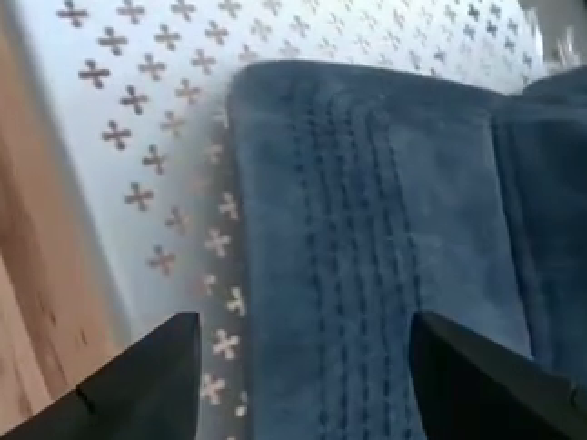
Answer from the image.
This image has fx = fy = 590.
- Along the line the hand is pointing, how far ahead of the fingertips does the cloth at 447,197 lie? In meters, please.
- ~0.054 meters
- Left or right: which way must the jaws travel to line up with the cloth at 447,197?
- right
